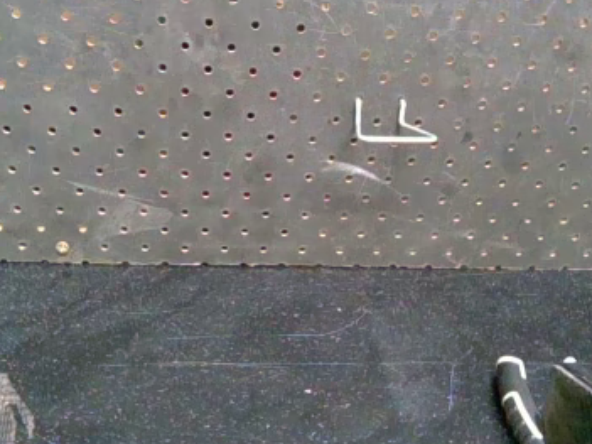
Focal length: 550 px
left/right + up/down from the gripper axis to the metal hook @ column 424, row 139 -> Move 8.2 cm to the right and 4.3 cm down.
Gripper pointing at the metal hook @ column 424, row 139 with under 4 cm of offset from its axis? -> No.
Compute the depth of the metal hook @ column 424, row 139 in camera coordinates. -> It's roughly 33.7 cm from the lens.
